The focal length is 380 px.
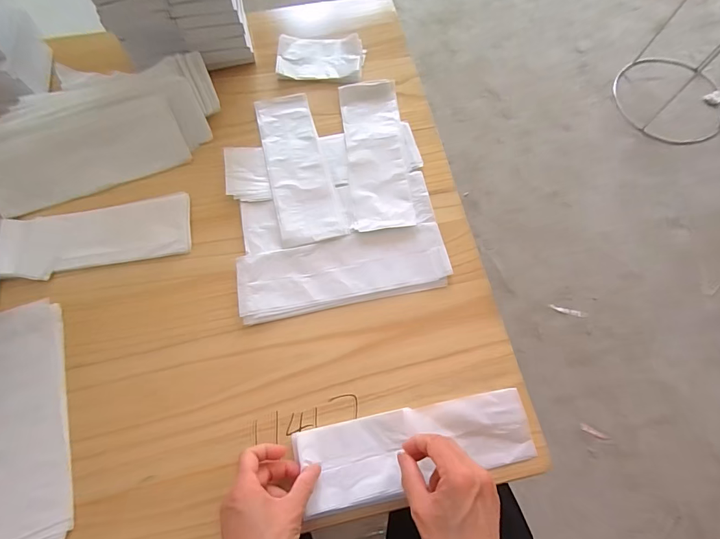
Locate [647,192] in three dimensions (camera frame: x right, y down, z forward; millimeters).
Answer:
(810, -216, 1063)

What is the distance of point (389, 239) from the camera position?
48.8 centimetres

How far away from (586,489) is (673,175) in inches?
33.57

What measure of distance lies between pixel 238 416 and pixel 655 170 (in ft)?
4.073

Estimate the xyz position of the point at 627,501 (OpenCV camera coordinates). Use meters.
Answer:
(0.568, 0.492, 0.802)

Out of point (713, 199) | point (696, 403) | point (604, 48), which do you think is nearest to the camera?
point (696, 403)

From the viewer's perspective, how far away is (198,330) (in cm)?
45.6

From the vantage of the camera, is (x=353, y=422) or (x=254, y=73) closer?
(x=353, y=422)

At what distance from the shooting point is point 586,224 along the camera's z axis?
1.003 meters

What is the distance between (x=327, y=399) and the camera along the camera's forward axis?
0.427 meters

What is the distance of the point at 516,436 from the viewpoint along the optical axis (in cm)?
40.9

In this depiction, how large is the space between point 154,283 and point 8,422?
0.204 m

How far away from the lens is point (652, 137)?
1087 millimetres

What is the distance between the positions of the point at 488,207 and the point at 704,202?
62.0 cm

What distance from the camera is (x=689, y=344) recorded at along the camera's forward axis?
0.922m

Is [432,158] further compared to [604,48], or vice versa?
[604,48]

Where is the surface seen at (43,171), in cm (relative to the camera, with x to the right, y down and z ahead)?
(-41.2, -12.8, 49.1)

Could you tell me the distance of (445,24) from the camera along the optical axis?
1.236m

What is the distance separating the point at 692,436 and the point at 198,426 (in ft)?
3.449

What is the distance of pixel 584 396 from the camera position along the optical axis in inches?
34.65

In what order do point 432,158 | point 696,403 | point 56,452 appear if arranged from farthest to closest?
point 696,403 → point 432,158 → point 56,452

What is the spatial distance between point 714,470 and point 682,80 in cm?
99.7

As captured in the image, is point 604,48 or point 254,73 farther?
point 604,48
